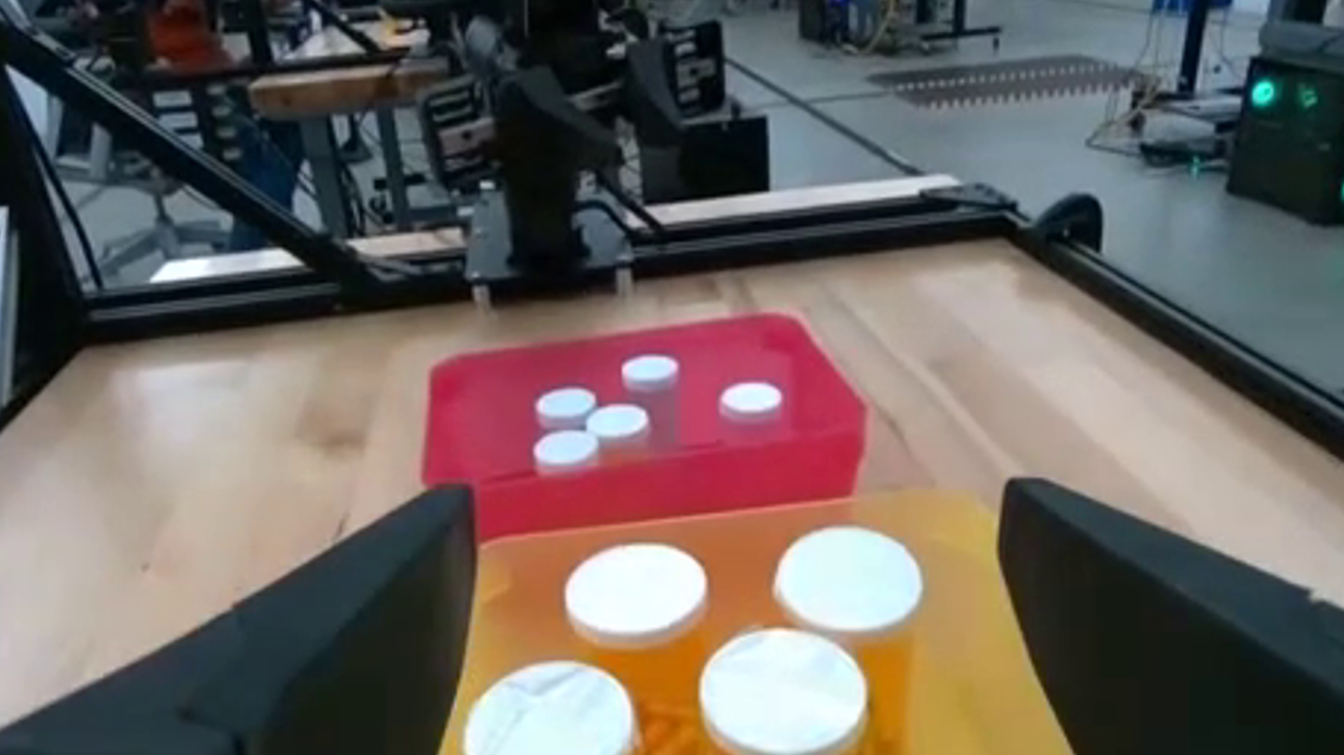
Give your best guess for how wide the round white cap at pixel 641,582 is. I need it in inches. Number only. 1.8
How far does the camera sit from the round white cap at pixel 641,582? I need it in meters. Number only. 0.307
